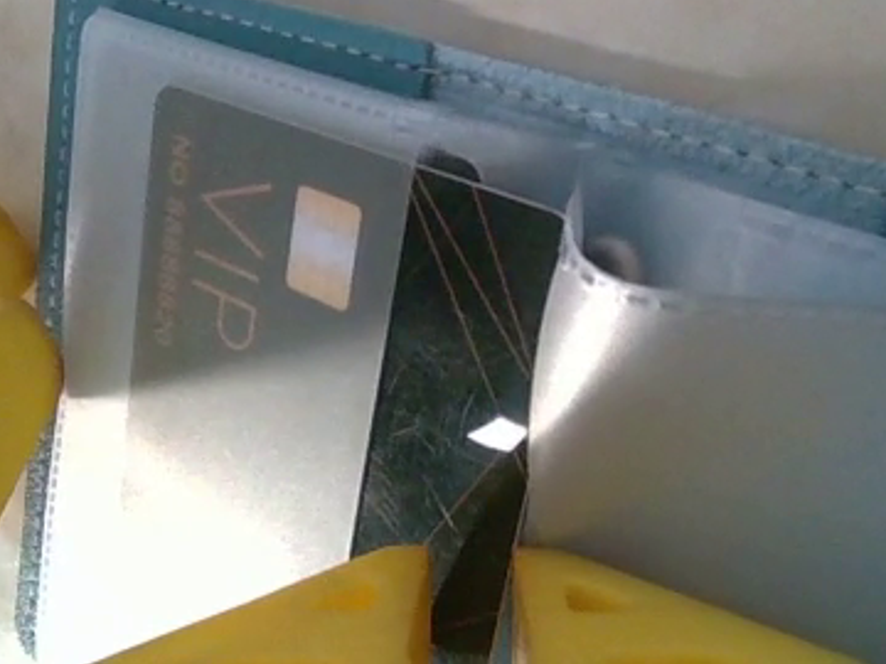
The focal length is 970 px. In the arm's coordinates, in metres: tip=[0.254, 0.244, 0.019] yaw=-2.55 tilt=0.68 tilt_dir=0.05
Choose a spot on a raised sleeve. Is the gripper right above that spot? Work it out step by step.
Raised sleeve: pixel (862, 470)
Going straight down, the gripper lands at: (474, 597)
Offset right in the picture ≈ 0.034 m
Offset up in the picture ≈ 0.020 m
Picture right, in the arm's axes = (cos(yaw), sin(yaw)) = (cos(-2.55), sin(-2.55)) = (-0.830, -0.558)
Picture up, in the arm's axes = (-sin(yaw), cos(yaw)) = (0.558, -0.830)
Move = offset right * picture right + offset up * picture up = 0.034 * (-0.830, -0.558) + 0.020 * (0.558, -0.830) = (-0.017, -0.036) m
Target = tip + move = (0.254, 0.244) + (-0.017, -0.036) = (0.237, 0.208) m
Distance to move = sqrt((-0.017)^2 + (-0.036)^2) = 0.040 m
Lined up (within 0.02 m)? 0.040 >= 0.02, so no
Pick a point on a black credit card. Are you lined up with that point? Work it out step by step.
Black credit card: pixel (456, 345)
Going straight down, the gripper lands at: (474, 597)
Offset right in the picture ≈ -0.001 m
Offset up in the picture ≈ 0.025 m
Picture right, in the arm's axes = (cos(yaw), sin(yaw)) = (cos(-2.55), sin(-2.55)) = (-0.830, -0.558)
Picture up, in the arm's axes = (-sin(yaw), cos(yaw)) = (0.558, -0.830)
Move = offset right * picture right + offset up * picture up = -0.001 * (-0.830, -0.558) + 0.025 * (0.558, -0.830) = (0.015, -0.020) m
Target = tip + move = (0.254, 0.244) + (0.015, -0.020) = (0.269, 0.224) m
Distance to move = sqrt(0.015^2 + (-0.020)^2) = 0.025 m
Lined up (within 0.02 m)? 0.025 >= 0.02, so no
